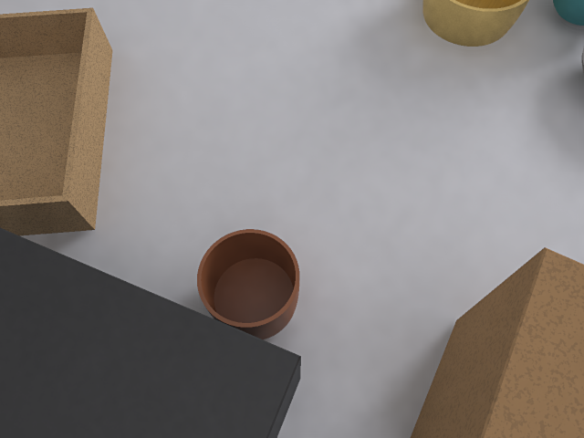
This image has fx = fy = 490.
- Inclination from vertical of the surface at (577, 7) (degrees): 1 deg
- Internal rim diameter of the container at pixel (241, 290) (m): 0.053 m
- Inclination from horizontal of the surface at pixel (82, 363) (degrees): 0 deg
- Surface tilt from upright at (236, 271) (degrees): 90 deg
